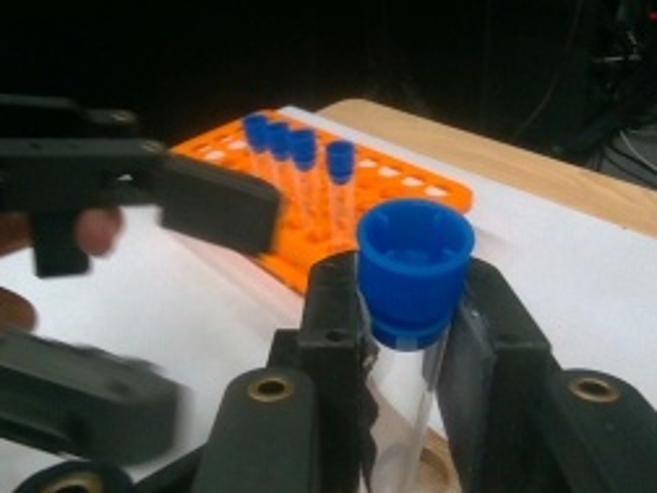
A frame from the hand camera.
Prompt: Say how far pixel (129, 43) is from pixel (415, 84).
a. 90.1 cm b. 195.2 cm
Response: a. 90.1 cm

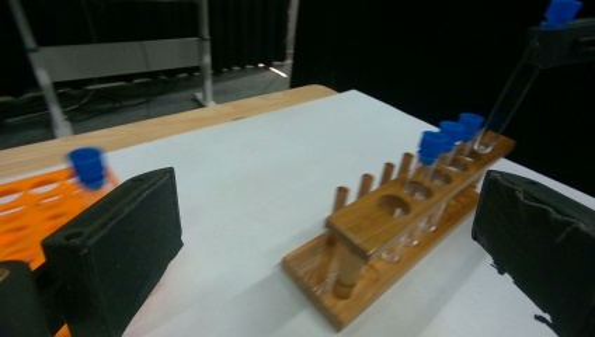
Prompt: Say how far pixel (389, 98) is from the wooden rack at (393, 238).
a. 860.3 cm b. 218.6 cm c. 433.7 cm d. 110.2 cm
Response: d. 110.2 cm

